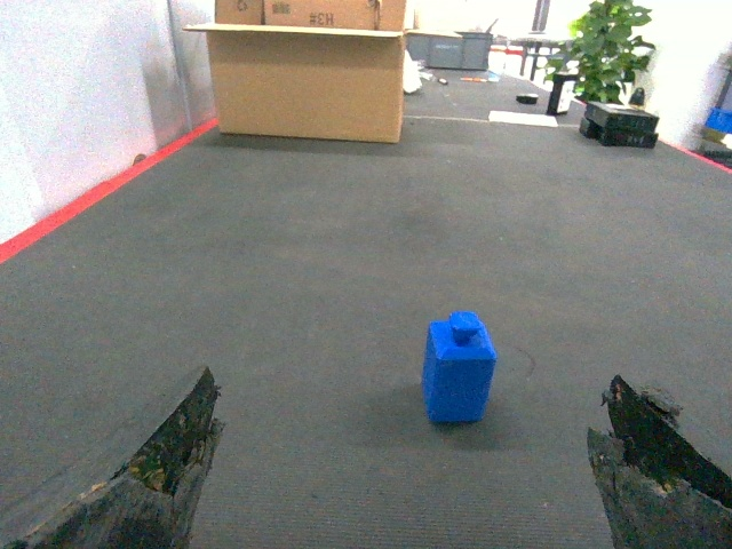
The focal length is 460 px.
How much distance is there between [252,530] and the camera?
297 millimetres

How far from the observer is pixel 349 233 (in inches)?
27.29

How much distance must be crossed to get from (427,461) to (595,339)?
9.79 inches

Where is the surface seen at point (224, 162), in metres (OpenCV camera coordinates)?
(-0.322, -0.261, 0.979)

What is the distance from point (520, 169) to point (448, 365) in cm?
78.2

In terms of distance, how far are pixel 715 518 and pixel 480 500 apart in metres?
0.279

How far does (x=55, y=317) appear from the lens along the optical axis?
48.6cm

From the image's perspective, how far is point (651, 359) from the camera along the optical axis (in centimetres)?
45.8

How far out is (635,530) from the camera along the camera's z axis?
0.084 metres

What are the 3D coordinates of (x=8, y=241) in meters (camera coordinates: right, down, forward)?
(-0.515, -0.061, 0.644)

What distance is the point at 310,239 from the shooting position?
0.672 meters

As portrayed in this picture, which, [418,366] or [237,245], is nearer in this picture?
[418,366]

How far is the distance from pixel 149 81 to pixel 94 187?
0.312m

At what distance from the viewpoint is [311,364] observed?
435 millimetres

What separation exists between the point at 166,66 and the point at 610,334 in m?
1.090

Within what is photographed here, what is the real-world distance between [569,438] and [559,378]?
7.3 centimetres

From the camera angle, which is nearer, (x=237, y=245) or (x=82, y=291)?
(x=82, y=291)

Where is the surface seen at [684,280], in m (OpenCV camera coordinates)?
(0.405, -0.006, 0.607)

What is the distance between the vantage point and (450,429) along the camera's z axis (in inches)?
14.67

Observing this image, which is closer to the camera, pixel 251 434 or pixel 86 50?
pixel 251 434

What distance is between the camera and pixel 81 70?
2.562 feet

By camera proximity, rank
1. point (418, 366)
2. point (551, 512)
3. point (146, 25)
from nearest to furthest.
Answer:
point (551, 512)
point (418, 366)
point (146, 25)

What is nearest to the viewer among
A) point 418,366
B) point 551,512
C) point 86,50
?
point 551,512
